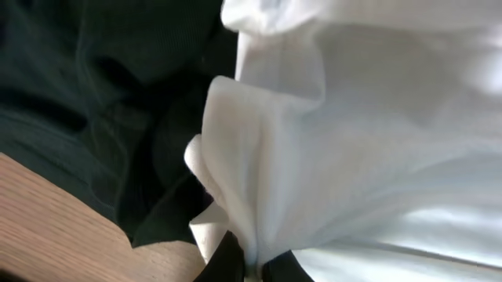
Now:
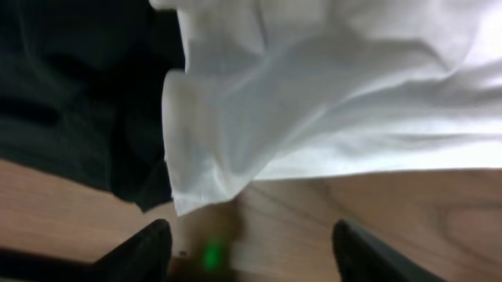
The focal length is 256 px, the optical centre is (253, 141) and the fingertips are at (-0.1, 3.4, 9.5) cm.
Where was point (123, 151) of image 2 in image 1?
[143, 172]
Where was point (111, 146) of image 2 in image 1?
[132, 163]
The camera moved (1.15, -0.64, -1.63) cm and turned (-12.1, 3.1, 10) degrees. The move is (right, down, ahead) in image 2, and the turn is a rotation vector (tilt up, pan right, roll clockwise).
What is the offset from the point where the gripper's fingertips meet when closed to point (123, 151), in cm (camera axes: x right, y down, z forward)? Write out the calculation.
Match in image 1: (143, 172)
Lens distortion: small
With the camera's turn undone = (143, 172) rotated by (12.1, -3.1, -10) degrees = (130, 138)
Disparity in y = 138 - 151 = -13 px
Pixels from centre = 138 - 141 = -3 px
Depth = (focal length × move down - pixels from centre × move ahead) / disparity = (256 × (-0.64) - (-3) × (-1.63)) / (-13) = (-163.84 - 4.89) / (-13) = -168.73 / (-13) = 13.0 cm
Right of the camera = (x - centre x) × depth / focal length = (123 - 253) × 13.0 / 256 = -6.6 cm
Down from the camera = (y - centre y) × depth / focal length = (151 - 141) × 13.0 / 256 = 0.5 cm
Offset = (right, down, depth) - fingertips = (-6.6, 0.5, 13.0) - (-0.1, 3.4, 9.5) = (-6.5, -2.9, 3.5) cm
Between the fingers? no
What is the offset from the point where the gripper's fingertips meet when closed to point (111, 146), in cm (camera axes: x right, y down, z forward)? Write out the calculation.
Match in image 1: (132, 163)
Lens distortion: small
With the camera's turn undone = (132, 163) rotated by (12.1, -3.1, -10) degrees = (116, 131)
Disparity in y = 131 - 146 = -15 px
Pixels from centre = 131 - 141 = -10 px
Depth = (focal length × move down - pixels from centre × move ahead) / disparity = (256 × (-0.64) - (-10) × (-1.63)) / (-15) = (-163.84 - 16.3) / (-15) = -180.14 / (-15) = 12.0 cm
Right of the camera = (x - centre x) × depth / focal length = (111 - 253) × 12.0 / 256 = -6.7 cm
Down from the camera = (y - centre y) × depth / focal length = (146 - 141) × 12.0 / 256 = 0.2 cm
Offset = (right, down, depth) - fingertips = (-6.7, 0.2, 12.0) - (-0.1, 3.4, 9.5) = (-6.6, -3.2, 2.5) cm
Between the fingers? no
